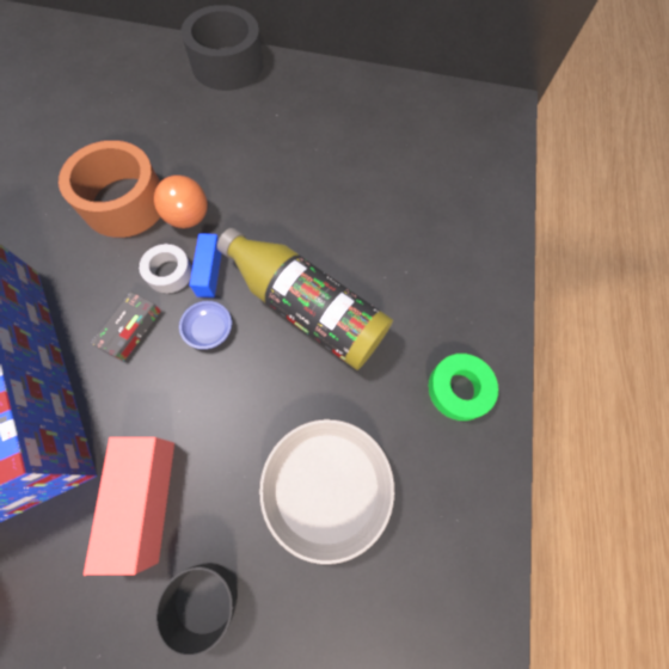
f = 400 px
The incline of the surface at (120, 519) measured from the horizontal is 0°.
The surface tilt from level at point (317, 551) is 69°.
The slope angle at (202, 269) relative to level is 0°.
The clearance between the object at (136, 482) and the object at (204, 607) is 2.3 centimeters.
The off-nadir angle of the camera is 21°.
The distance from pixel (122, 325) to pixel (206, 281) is 9.5 centimeters.
